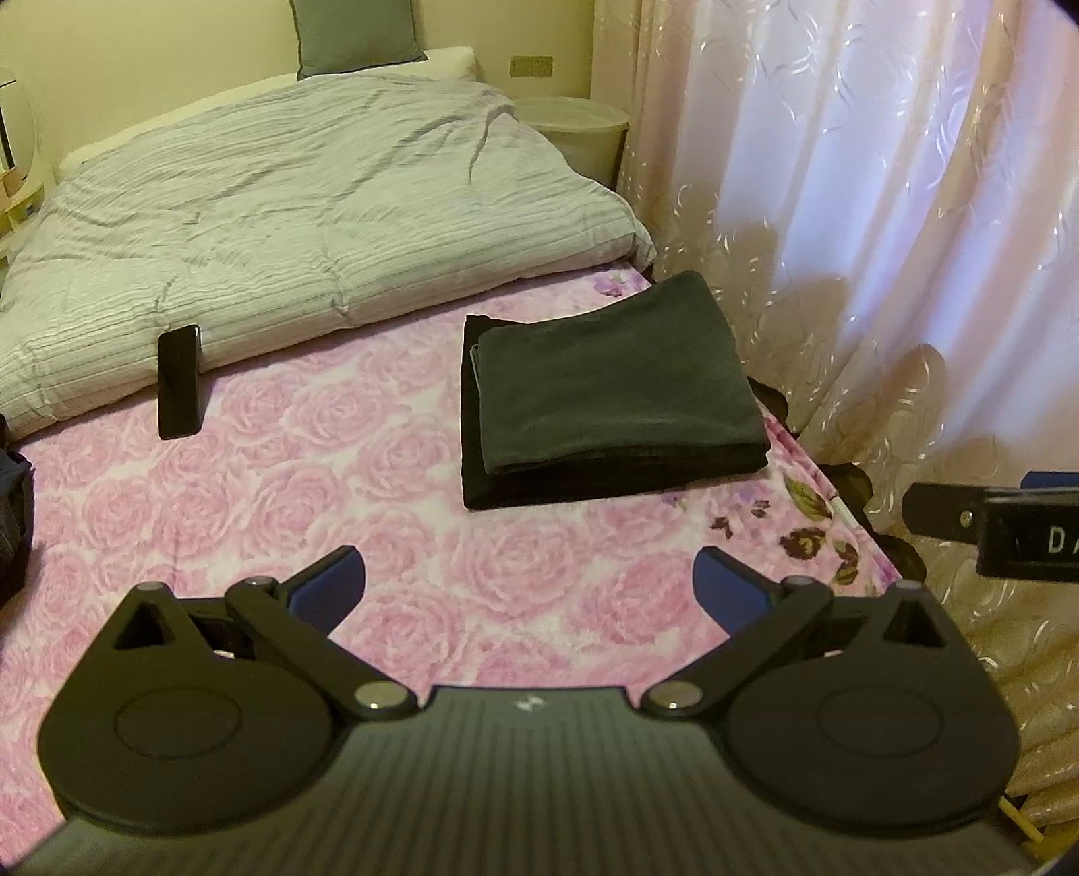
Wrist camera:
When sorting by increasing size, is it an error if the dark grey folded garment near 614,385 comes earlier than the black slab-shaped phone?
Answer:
yes
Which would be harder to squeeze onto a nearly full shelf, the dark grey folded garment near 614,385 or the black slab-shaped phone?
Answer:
the dark grey folded garment
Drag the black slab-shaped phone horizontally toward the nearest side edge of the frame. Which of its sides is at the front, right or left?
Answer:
left
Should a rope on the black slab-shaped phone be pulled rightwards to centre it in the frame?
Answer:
yes
